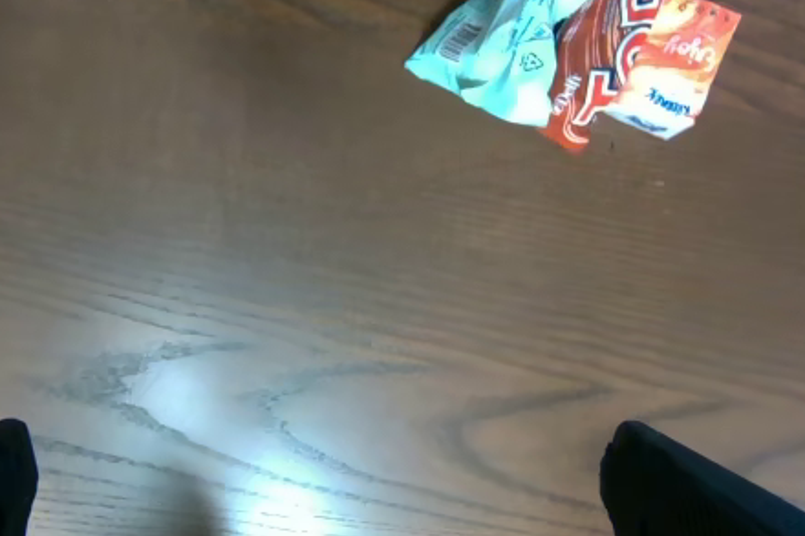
1. Whats the length of the packet seen at (661, 99)
Answer in m. Roughly is fine. Just the number.
0.07
2. What distance is the packet seen at (661, 99) from the camera at (m)? Roughly is fine. Just the number.
0.31
